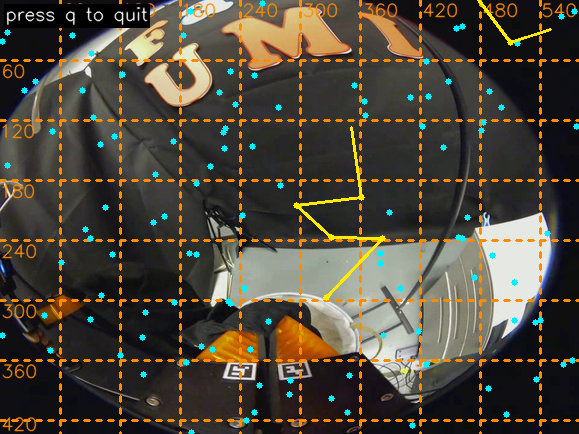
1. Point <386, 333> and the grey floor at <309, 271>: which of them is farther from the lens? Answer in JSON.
{"result": "grey floor at <309, 271>"}
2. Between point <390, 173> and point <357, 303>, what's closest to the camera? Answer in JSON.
{"result": "point <390, 173>"}
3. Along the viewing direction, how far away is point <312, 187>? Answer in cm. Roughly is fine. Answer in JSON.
{"result_cm": 89}
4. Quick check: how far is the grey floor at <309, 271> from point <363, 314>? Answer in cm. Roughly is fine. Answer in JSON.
{"result_cm": 45}
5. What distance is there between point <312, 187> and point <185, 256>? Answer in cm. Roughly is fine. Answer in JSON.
{"result_cm": 82}
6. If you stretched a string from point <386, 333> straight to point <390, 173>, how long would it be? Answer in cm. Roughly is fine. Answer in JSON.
{"result_cm": 85}
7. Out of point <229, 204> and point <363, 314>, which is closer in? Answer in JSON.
{"result": "point <363, 314>"}
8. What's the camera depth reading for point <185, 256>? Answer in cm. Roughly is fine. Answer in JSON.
{"result_cm": 96}
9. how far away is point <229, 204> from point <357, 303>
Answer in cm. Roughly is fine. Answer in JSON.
{"result_cm": 97}
